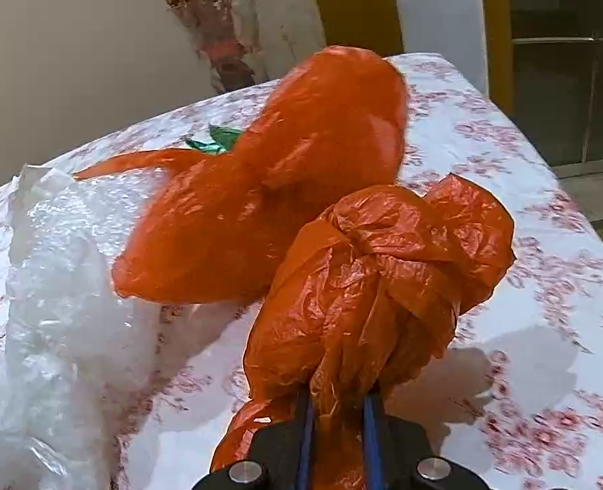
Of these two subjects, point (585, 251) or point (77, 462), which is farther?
point (585, 251)

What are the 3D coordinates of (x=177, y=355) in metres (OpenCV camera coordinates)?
(-0.065, 0.055, 0.204)

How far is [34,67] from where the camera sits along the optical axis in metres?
0.823

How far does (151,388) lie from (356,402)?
13.0cm

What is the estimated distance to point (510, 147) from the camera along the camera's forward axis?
27.5cm

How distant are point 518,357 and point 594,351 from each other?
0.036 metres

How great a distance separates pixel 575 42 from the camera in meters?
1.030

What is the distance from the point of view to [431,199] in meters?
0.128

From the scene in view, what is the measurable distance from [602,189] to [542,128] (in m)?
0.346

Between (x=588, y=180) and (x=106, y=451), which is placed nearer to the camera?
(x=106, y=451)

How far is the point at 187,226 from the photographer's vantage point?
0.182m

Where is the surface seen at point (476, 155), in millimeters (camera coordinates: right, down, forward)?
(123, -66, 274)

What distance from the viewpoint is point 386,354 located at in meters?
0.104

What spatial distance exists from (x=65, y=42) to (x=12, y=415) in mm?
971

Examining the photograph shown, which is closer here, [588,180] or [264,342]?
[264,342]

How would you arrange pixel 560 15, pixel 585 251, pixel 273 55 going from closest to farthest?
pixel 585 251 → pixel 273 55 → pixel 560 15

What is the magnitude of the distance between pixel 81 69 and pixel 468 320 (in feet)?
3.360

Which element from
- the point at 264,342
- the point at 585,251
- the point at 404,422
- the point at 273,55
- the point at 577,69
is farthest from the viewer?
the point at 577,69

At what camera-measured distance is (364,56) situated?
0.579ft

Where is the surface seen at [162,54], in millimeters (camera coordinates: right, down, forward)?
(-322, -438, 848)

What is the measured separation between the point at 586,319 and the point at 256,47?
572 millimetres

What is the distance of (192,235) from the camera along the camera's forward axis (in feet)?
0.602

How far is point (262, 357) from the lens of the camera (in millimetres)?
115
